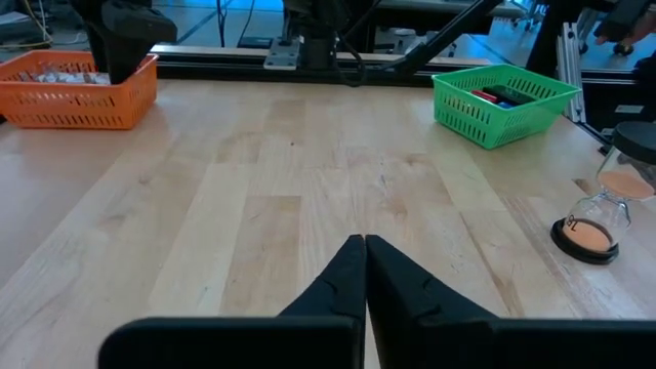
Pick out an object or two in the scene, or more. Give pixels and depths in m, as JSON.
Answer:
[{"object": "green tray", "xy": [482, 129], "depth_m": 0.373}, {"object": "table", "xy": [365, 210], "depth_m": 0.289}]

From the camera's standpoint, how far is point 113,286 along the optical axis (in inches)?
8.48

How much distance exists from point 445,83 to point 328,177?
0.19 m

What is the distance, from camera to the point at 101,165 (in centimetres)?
32.1

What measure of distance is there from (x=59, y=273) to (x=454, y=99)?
403 millimetres

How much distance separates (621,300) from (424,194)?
0.16 metres

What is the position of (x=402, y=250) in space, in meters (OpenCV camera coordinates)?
(0.055, 0.048, 0.254)

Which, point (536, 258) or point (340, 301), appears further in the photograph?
point (536, 258)

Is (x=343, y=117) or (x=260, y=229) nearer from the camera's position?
(x=260, y=229)

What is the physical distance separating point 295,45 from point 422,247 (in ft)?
1.57

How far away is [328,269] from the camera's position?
0.259 feet

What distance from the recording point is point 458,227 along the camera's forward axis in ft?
0.91

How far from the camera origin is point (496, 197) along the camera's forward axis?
1.031 feet

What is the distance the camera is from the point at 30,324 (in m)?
0.19

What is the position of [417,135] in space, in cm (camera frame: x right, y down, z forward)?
(10.6, -6.3, 40.3)

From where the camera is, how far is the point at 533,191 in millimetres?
325

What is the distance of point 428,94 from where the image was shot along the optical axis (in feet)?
1.68

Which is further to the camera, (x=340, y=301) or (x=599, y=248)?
(x=599, y=248)
